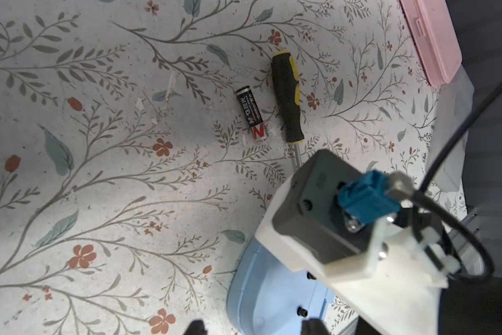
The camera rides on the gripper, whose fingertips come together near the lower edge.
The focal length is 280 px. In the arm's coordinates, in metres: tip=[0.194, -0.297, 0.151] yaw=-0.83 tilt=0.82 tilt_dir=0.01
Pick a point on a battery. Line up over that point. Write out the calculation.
Battery: pixel (245, 97)
Where the gripper would land: (143, 266)
Error right in the picture: about 0.076 m
Error up in the picture: about 0.129 m
Picture right, in the arm's axes = (cos(yaw), sin(yaw)) = (cos(-0.83), sin(-0.83)) = (0.675, -0.738)
Picture up, in the arm's axes = (-sin(yaw), cos(yaw)) = (0.738, 0.675)
Move = error right * picture right + error up * picture up = 0.076 * (0.675, -0.738) + 0.129 * (0.738, 0.675) = (0.147, 0.031) m
New position = tip + move = (0.194, -0.297) + (0.147, 0.031) = (0.341, -0.266) m
Distance to move = sqrt(0.147^2 + 0.031^2) = 0.150 m
Lined up before moving (within 0.02 m)? 0.150 >= 0.02, so no
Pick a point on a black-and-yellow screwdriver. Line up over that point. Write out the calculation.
Black-and-yellow screwdriver: pixel (284, 69)
Where the gripper would land: (143, 266)
Error right in the picture: about 0.111 m
Error up in the picture: about 0.157 m
Picture right, in the arm's axes = (cos(yaw), sin(yaw)) = (cos(-0.83), sin(-0.83)) = (0.675, -0.738)
Picture up, in the arm's axes = (-sin(yaw), cos(yaw)) = (0.738, 0.675)
Move = error right * picture right + error up * picture up = 0.111 * (0.675, -0.738) + 0.157 * (0.738, 0.675) = (0.191, 0.024) m
New position = tip + move = (0.194, -0.297) + (0.191, 0.024) = (0.385, -0.273) m
Distance to move = sqrt(0.191^2 + 0.024^2) = 0.193 m
Lined up before moving (within 0.02 m)? 0.193 >= 0.02, so no
